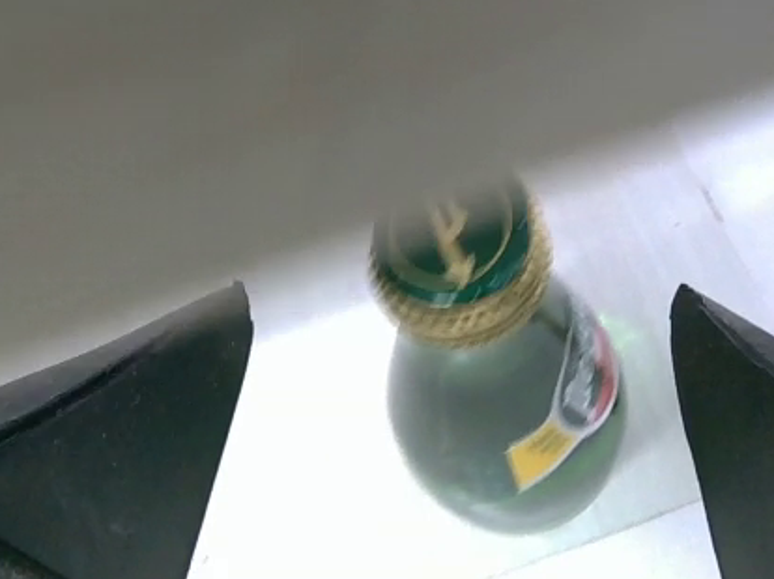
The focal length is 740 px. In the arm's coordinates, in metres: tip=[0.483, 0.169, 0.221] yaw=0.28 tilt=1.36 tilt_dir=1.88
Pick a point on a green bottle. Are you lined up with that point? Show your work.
Green bottle: at (507, 400)
Where the gripper would land, going straight down: (521, 440)
Gap right in the image ≈ 0.010 m
Gap up in the image ≈ -0.016 m (as if seen from straight overhead; perspective puts the point's pixel above the landing spot)
Image right, in the arm's axes = (cos(yaw), sin(yaw)) = (cos(0.28), sin(0.28)) = (0.961, 0.276)
Image up, in the arm's axes = (-sin(yaw), cos(yaw)) = (-0.276, 0.961)
Move = gap right × image right + gap up × image up = 0.010 × (0.961, 0.276) + (-0.016) × (-0.276, 0.961) = (0.014, -0.013) m
Goal = tip + move = (0.483, 0.169) + (0.014, -0.013) = (0.497, 0.156) m
Length of the move = √(0.014² + (-0.013)²) = 0.019 m
Lined up (within 0.02 m)? 0.019 < 0.02, so yes
